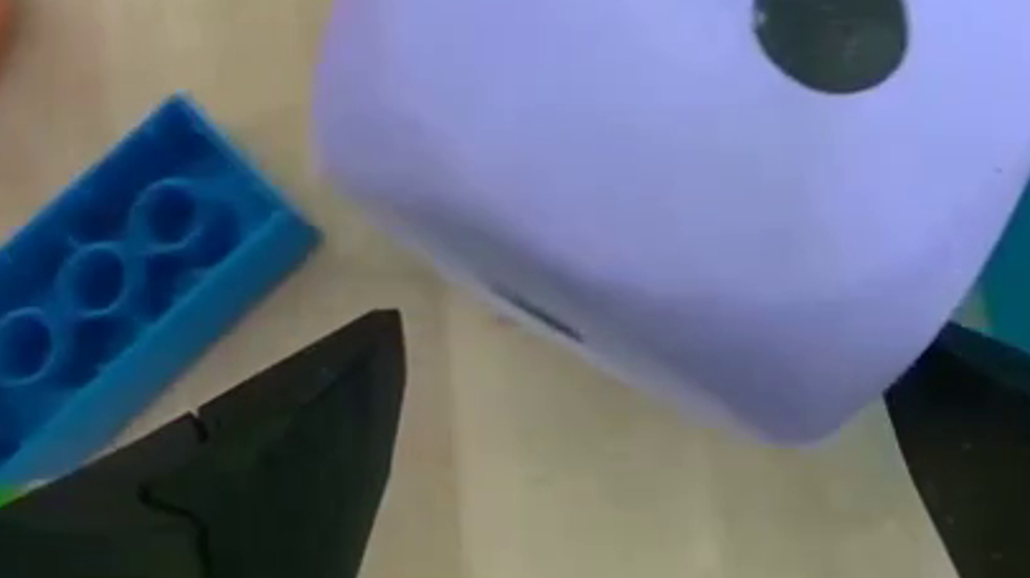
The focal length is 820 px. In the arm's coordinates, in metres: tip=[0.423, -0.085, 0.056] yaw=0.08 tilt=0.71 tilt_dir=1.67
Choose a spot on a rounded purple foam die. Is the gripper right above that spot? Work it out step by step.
Rounded purple foam die: pixel (704, 41)
Going straight down, the gripper lands at: (638, 338)
Error right in the image ≈ 0.005 m
Error up in the image ≈ 0.022 m
Image right, in the arm's axes = (cos(yaw), sin(yaw)) = (cos(0.08), sin(0.08)) = (0.997, 0.080)
Image up, in the arm's axes = (-sin(yaw), cos(yaw)) = (-0.080, 0.997)
Move = error right · image right + error up · image up = 0.005 · (0.997, 0.080) + 0.022 · (-0.080, 0.997) = (0.003, 0.022) m
New position = tip + move = (0.423, -0.085) + (0.003, 0.022) = (0.426, -0.063) m
Length of the move = √(0.003² + 0.022²) = 0.022 m
Lined up (within 0.02 m)? 0.022 ≥ 0.02, so no
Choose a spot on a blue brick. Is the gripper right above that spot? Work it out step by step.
Blue brick: pixel (52, 346)
Going straight down, the gripper lands at: (638, 338)
Error right in the image ≈ -0.095 m
Error up in the image ≈ 0.004 m
Image right, in the arm's axes = (cos(yaw), sin(yaw)) = (cos(0.08), sin(0.08)) = (0.997, 0.080)
Image up, in the arm's axes = (-sin(yaw), cos(yaw)) = (-0.080, 0.997)
Move = error right · image right + error up · image up = -0.095 · (0.997, 0.080) + 0.004 · (-0.080, 0.997) = (-0.095, -0.004) m
New position = tip + move = (0.423, -0.085) + (-0.095, -0.004) = (0.328, -0.089) m
Length of the move = √((-0.095)² + (-0.004)²) = 0.095 m
Lined up (within 0.02 m)? 0.095 ≥ 0.02, so no
